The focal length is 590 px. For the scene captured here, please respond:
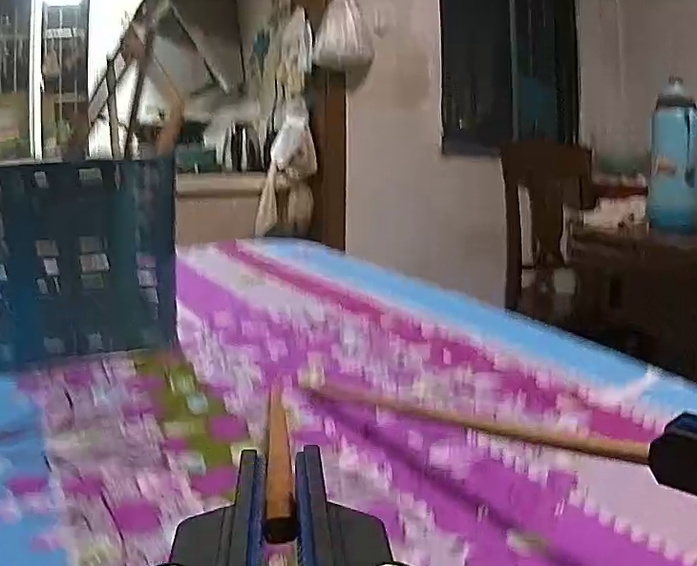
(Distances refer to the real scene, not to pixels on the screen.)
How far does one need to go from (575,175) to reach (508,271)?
1.509ft

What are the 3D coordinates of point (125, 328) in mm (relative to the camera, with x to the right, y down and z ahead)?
(-149, 30, 374)

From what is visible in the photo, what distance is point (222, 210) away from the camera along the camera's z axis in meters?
1.852

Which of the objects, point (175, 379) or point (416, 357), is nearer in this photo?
point (175, 379)

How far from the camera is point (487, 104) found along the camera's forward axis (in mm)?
2046

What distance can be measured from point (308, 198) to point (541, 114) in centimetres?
111.8

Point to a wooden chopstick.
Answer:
[279,444]

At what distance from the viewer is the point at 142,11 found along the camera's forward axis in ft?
8.191

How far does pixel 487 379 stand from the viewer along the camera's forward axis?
14.74 inches

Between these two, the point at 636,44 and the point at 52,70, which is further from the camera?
the point at 52,70

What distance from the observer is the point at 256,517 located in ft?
0.307

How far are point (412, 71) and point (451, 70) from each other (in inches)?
8.29

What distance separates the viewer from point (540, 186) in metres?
2.061

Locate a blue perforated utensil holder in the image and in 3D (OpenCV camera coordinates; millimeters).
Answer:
[71,264], at (-175, -13, 345)

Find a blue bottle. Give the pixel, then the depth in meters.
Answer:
[675, 162], 1.192 meters

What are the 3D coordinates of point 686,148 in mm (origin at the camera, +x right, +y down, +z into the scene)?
(787, -312, 1172)

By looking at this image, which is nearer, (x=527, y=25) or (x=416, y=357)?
(x=416, y=357)

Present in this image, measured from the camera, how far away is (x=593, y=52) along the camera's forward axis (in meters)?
2.256

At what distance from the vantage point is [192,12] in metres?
2.255

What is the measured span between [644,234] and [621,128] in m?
1.483
